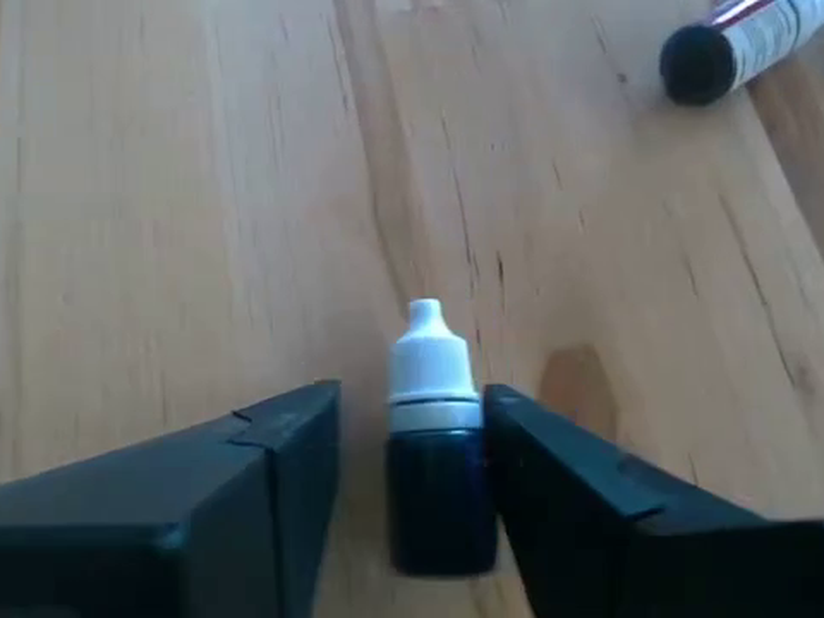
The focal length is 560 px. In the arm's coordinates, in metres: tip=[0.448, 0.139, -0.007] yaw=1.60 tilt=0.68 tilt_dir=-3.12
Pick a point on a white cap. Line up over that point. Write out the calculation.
White cap: at (430, 364)
Where the gripper would land: (419, 405)
Offset right in the image: about 0.000 m
Offset up in the image: about 0.004 m
Image right, in the arm's axes = (cos(yaw), sin(yaw)) = (cos(1.60), sin(1.60)) = (-0.029, 1.000)
Image up, in the arm's axes = (-sin(yaw), cos(yaw)) = (-1.000, -0.029)
Move = offset right * image right + offset up * image up = 0.000 * (-0.029, 1.000) + 0.004 * (-1.000, -0.029) = (-0.004, 0.000) m
Goal = tip + move = (0.448, 0.139) + (-0.004, 0.000) = (0.444, 0.139) m
Length of the move = sqrt((-0.004)^2 + 0.000^2) = 0.004 m
Lined up before the move (within 0.02 m)? 0.004 < 0.02, so yes
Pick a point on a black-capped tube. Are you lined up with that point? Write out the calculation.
Black-capped tube: at (749, 40)
Where the gripper would land: (419, 405)
Offset right in the image: about 0.073 m
Offset up in the image: about 0.077 m
Image right, in the arm's axes = (cos(yaw), sin(yaw)) = (cos(1.60), sin(1.60)) = (-0.029, 1.000)
Image up, in the arm's axes = (-sin(yaw), cos(yaw)) = (-1.000, -0.029)
Move = offset right * image right + offset up * image up = 0.073 * (-0.029, 1.000) + 0.077 * (-1.000, -0.029) = (-0.079, 0.071) m
Goal = tip + move = (0.448, 0.139) + (-0.079, 0.071) = (0.369, 0.210) m
Length of the move = sqrt((-0.079)^2 + 0.071^2) = 0.106 m
Lined up (within 0.02 m)? 0.106 >= 0.02, so no
